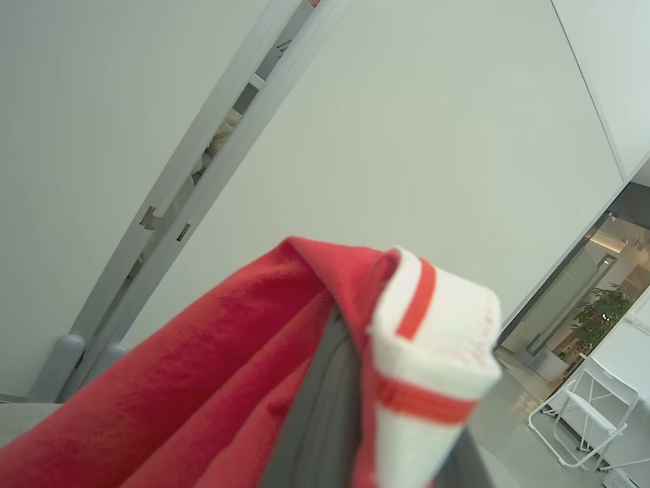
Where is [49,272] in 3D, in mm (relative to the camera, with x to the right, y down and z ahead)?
(-411, 43, 527)

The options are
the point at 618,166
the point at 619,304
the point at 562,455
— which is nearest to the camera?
the point at 618,166

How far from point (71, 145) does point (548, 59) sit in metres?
0.86

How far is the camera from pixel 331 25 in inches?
18.98

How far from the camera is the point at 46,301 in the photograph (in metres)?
0.54

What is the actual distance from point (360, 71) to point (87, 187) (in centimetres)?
43.9

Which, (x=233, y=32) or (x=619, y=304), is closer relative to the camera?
(x=233, y=32)

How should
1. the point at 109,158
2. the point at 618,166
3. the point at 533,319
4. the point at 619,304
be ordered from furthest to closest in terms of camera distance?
the point at 533,319
the point at 619,304
the point at 618,166
the point at 109,158

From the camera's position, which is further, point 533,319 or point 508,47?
point 533,319

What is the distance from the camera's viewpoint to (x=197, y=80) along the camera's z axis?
47.1 centimetres

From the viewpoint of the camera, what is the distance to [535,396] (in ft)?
8.63

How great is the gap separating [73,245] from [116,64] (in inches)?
10.56

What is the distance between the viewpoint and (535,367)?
126.37 inches

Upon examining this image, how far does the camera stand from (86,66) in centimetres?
42.7

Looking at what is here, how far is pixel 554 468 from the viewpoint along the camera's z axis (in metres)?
1.69

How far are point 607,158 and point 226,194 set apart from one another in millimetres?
1021

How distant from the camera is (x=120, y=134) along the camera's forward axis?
18.79 inches

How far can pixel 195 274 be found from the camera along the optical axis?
0.60 meters

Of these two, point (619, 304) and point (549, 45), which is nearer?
point (549, 45)

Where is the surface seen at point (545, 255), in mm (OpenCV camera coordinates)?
(656, 34, 912)

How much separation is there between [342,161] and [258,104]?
165mm

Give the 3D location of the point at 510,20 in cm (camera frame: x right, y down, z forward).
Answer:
(34.1, -41.3, 55.9)

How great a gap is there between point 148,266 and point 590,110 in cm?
103.5
